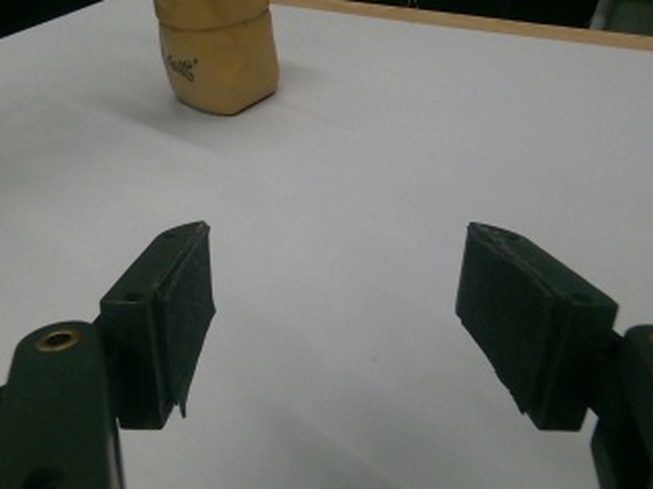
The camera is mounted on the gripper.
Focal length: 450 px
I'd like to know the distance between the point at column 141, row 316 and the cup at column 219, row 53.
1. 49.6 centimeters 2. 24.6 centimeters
2
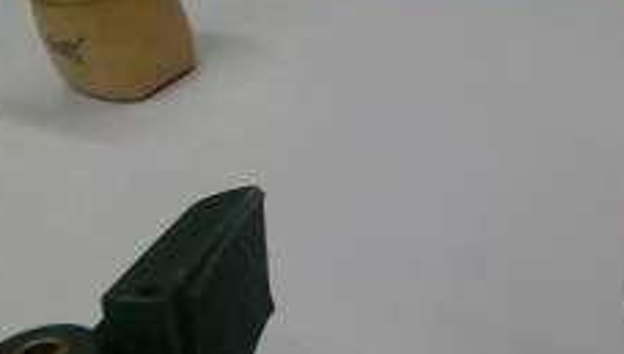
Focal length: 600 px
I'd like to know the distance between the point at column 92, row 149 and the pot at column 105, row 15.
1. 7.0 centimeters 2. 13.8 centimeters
1
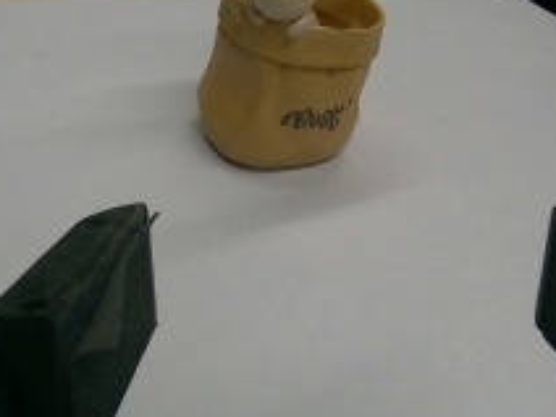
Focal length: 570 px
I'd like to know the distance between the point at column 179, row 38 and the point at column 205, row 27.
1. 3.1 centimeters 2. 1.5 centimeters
1
